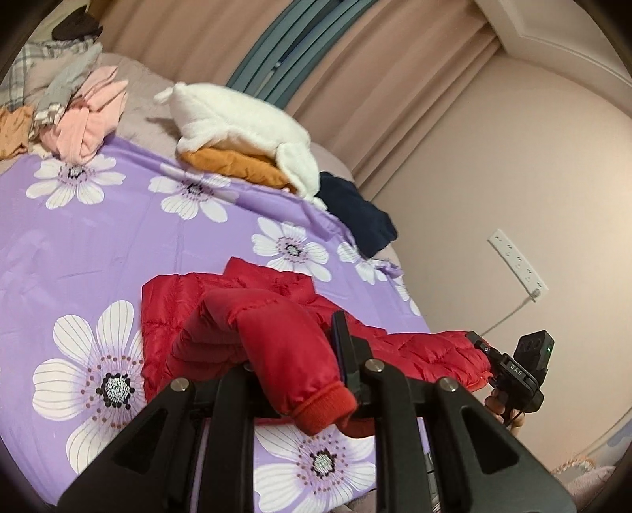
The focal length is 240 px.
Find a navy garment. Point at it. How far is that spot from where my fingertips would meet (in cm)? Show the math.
Where the fingertips would meet: at (315, 322), depth ≈ 13.1 cm
Navy garment: at (369, 225), depth ≈ 79.2 cm
Ahead = object depth - fingertip depth = 79.2 - 13.1 = 66.1 cm
Right of the fingertips ≈ 18.0 cm
Down from the fingertips ≈ -14.6 cm
Straight-line distance = sqrt(ahead^2 + right^2 + down^2) = sqrt(66.1^2 + 18.0^2 + (-14.6)^2) = 70.0 cm
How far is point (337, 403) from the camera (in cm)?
6.2
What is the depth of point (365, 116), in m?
1.296
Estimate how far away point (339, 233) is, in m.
0.787
